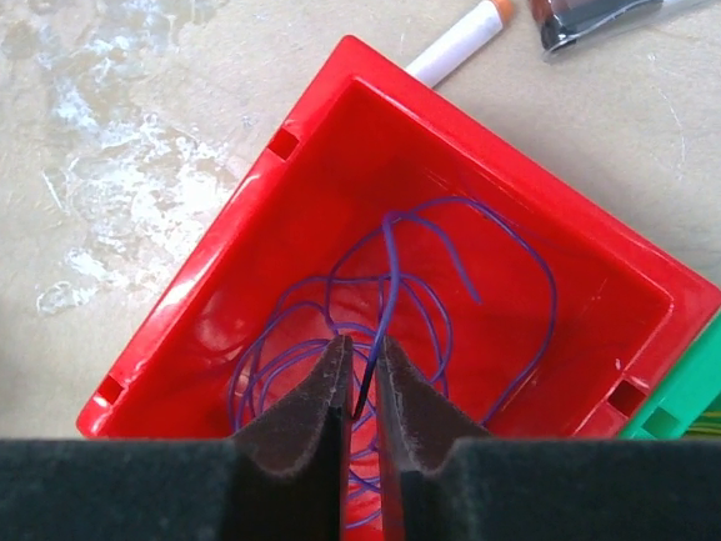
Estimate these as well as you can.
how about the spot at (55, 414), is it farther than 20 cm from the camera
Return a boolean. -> true
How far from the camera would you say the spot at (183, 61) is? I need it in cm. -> 24.4
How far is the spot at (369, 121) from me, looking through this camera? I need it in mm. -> 163
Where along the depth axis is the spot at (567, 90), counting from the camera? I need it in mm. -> 211
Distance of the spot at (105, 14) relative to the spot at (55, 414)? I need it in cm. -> 18.7
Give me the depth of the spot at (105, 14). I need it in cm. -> 25.2
